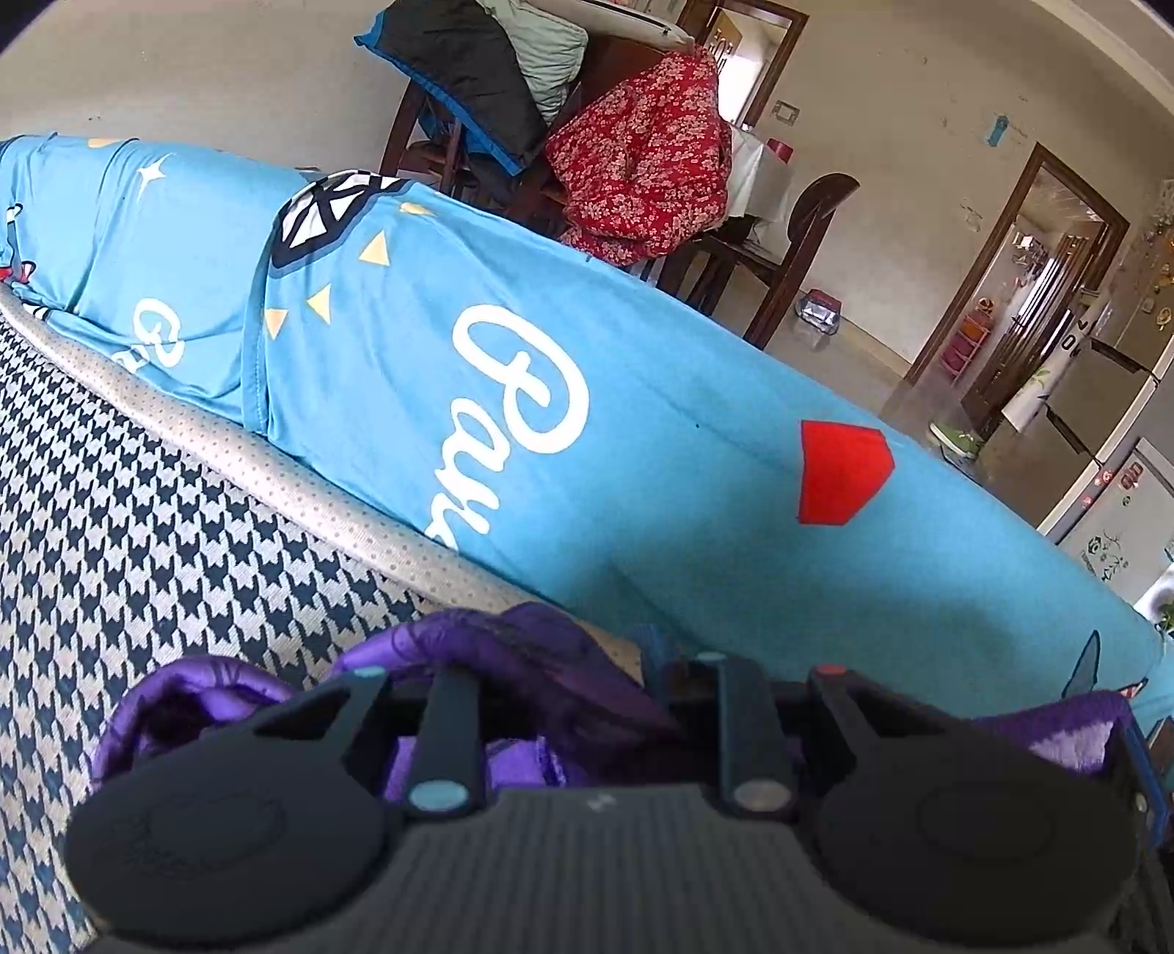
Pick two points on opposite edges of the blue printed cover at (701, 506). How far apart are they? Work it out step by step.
True size ~ 16.4 cm
Opposite edges: (639, 623), (778, 363)
Size in the image = sqrt((778 - 639)**2 + (623 - 363)**2) = 295 px
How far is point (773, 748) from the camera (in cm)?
6.9
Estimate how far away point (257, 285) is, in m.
0.260
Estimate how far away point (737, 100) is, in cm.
302.7
